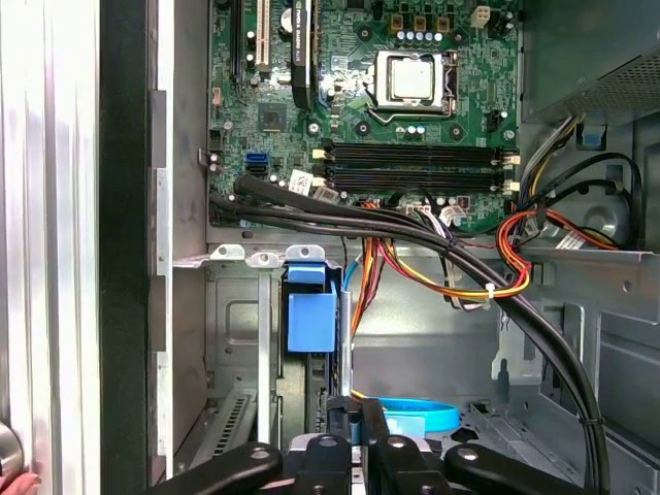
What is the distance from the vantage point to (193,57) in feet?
0.91

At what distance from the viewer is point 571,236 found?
0.29m

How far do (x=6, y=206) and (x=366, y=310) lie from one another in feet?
1.00

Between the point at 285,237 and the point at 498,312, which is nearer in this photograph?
the point at 498,312

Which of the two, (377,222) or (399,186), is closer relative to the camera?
(377,222)

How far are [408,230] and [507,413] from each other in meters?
0.19

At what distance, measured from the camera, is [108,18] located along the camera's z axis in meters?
0.16

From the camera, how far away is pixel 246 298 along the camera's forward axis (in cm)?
33.3

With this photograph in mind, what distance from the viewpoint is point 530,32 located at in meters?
0.32

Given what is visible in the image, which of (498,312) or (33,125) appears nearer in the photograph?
(498,312)

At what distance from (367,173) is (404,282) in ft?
0.32

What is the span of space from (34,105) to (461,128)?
1.131ft

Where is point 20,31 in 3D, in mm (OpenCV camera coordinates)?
(-248, -177, 323)

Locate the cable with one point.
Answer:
(413, 416)

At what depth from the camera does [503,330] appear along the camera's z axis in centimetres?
28.9

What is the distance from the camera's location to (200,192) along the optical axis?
30.2 centimetres

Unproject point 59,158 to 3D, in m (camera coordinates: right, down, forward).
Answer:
(-0.221, -0.077, 0.329)

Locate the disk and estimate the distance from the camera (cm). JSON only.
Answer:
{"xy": [311, 323], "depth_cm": 18.2}

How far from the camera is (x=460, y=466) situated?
0.320 ft
